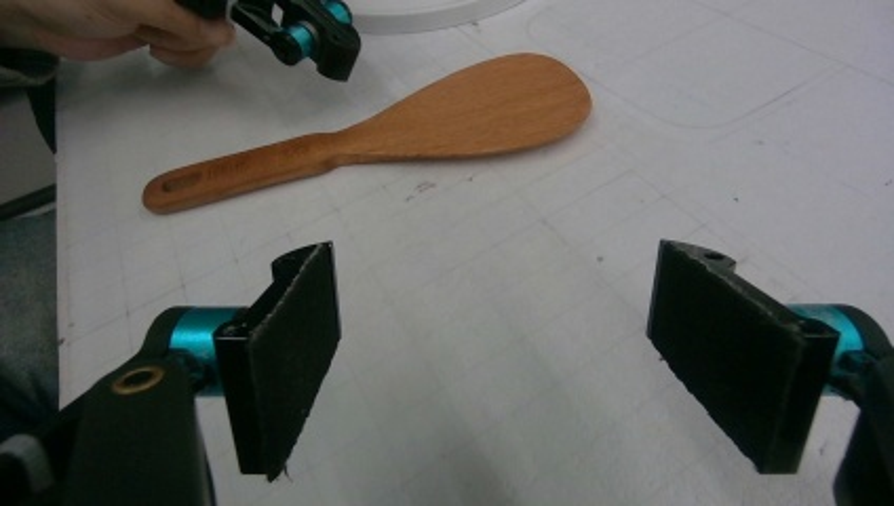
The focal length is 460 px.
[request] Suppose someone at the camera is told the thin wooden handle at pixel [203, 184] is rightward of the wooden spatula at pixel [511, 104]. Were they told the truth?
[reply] No.
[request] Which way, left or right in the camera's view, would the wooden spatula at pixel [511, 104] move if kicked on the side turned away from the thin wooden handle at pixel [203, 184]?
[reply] Left.
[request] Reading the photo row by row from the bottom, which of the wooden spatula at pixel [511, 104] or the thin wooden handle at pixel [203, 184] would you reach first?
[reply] The thin wooden handle.
